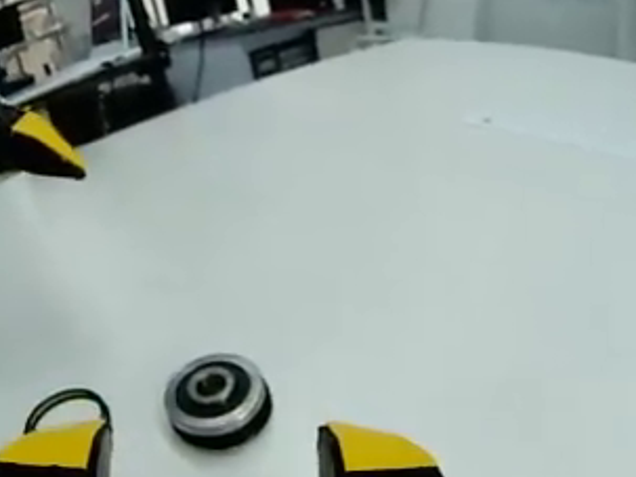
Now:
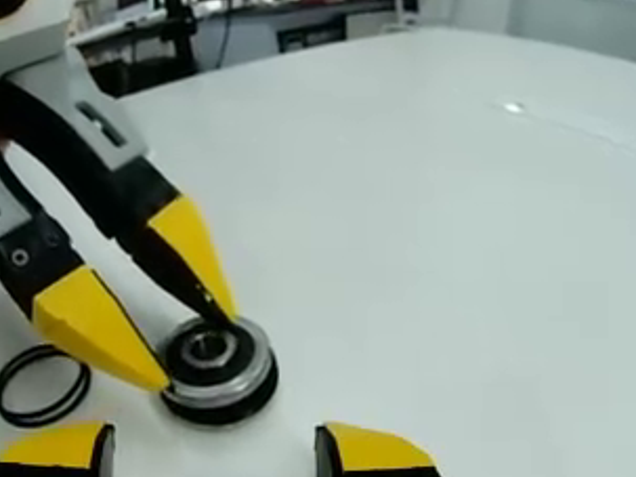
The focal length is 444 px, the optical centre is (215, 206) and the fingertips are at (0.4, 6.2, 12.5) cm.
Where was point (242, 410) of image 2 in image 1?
[243, 435]
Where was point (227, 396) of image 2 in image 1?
[229, 424]
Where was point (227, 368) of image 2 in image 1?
[228, 402]
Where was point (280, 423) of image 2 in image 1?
[277, 445]
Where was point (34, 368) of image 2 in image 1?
[60, 409]
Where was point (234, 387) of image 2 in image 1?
[234, 417]
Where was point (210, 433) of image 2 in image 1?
[215, 456]
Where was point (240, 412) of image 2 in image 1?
[241, 437]
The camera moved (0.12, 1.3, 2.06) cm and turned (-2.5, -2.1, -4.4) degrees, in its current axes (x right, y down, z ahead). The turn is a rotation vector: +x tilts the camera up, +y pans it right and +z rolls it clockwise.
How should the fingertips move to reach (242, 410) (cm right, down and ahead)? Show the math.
Same point in image 1: (243, 435)
Lens distortion: too large to triangulate
Estimated depth: about 13.6 cm
Right of the camera: about 0.9 cm
Down from the camera: about 6.8 cm
Offset = (right, down, depth) - fingertips = (0.9, 6.8, 13.6) - (0.4, 6.2, 12.5) = (0.5, 0.6, 1.1) cm
Would closing now pinch that exact spot? maybe
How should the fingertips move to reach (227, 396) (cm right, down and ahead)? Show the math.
Same point in image 1: (229, 424)
Lens distortion: too large to triangulate
Estimated depth: about 13.3 cm
Right of the camera: about 0.4 cm
Down from the camera: about 6.1 cm
Offset = (right, down, depth) - fingertips = (0.4, 6.1, 13.3) - (0.4, 6.2, 12.5) = (0.0, -0.1, 0.8) cm
Would closing now pinch that exact spot? maybe
